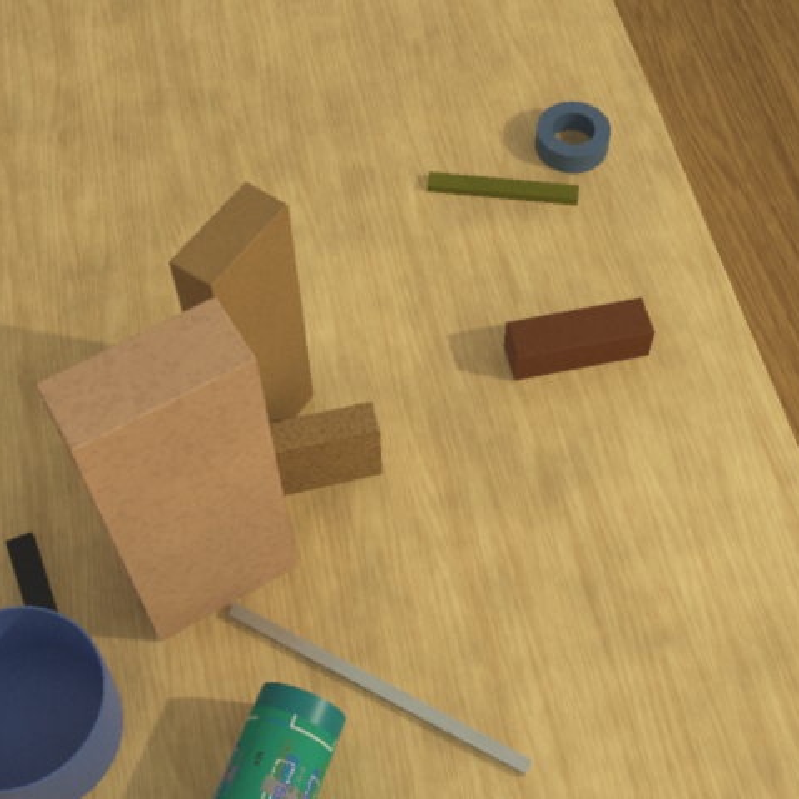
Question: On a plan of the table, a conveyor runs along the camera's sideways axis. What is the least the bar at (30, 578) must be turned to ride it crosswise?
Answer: 22°

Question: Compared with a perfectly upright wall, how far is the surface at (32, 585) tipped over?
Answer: 90°

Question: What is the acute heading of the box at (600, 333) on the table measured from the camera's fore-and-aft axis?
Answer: 79°

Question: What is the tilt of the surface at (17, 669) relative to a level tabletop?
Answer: 0°

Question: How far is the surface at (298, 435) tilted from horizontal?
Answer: 0°

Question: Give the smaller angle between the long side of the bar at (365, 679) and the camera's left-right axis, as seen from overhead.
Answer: 29°

